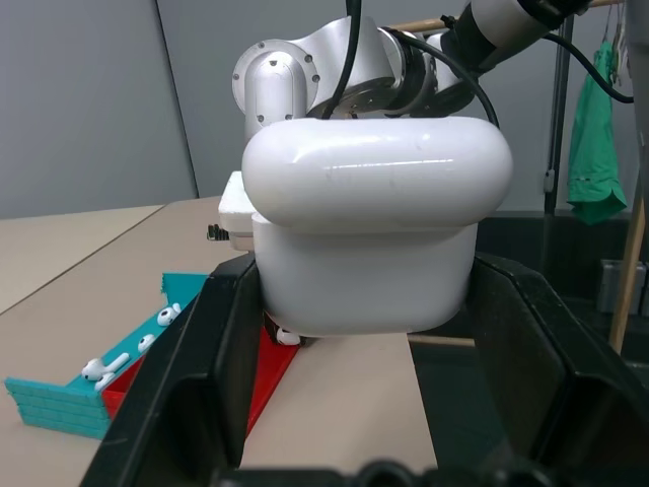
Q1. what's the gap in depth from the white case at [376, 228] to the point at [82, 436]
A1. 13.5 cm

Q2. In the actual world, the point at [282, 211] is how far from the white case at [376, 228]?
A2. 1.8 cm

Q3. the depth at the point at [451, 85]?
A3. 33.4 cm

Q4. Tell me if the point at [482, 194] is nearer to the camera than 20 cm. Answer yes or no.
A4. yes

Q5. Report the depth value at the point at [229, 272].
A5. 8.4 cm

